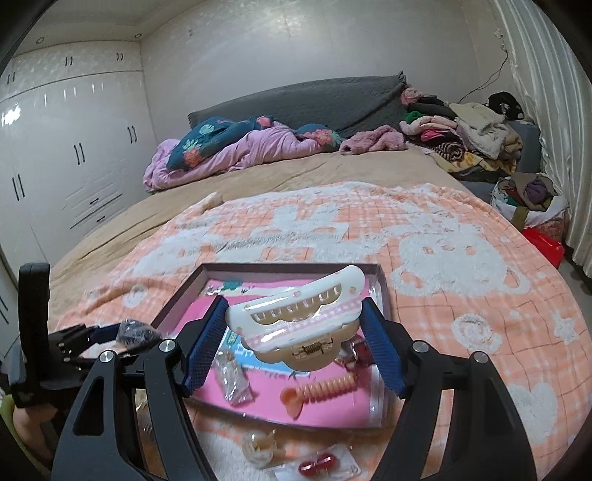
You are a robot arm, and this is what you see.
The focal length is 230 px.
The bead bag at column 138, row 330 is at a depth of 0.175 m.
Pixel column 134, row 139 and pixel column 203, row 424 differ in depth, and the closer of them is pixel column 203, row 424.
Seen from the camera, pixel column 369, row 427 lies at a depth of 0.125 m.
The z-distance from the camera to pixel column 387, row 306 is 0.241 m.
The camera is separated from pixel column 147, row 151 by 2.248 m.
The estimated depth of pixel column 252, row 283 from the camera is 0.370 m.
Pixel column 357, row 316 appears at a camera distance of 0.100 m.
